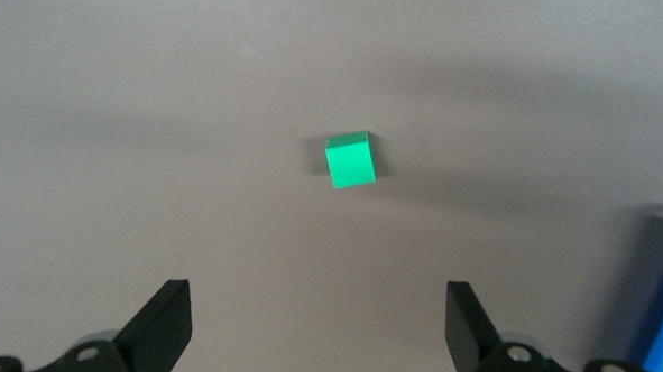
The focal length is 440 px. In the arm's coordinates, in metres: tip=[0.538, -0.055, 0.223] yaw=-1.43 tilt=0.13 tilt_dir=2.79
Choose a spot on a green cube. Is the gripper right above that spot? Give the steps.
Green cube: at (349, 156)
Spot straight below the gripper: (348, 172)
Gap right in the image ≈ 0.001 m
Gap up in the image ≈ 0.013 m
Image right, in the arm's axes = (cos(yaw), sin(yaw)) = (cos(-1.43), sin(-1.43)) = (0.140, -0.990)
Image up, in the arm's axes = (-sin(yaw), cos(yaw)) = (0.990, 0.140)
Move = gap right × image right + gap up × image up = 0.001 × (0.140, -0.990) + 0.013 × (0.990, 0.140) = (0.013, 0.001) m
New position = tip + move = (0.538, -0.055) + (0.013, 0.001) = (0.551, -0.054) m
Length of the move = √(0.013² + 0.001²) = 0.013 m
Lined up (within 0.02 m)? 0.013 < 0.02, so yes
